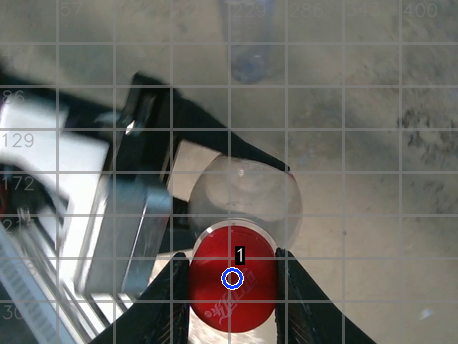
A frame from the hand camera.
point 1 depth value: 79 mm.
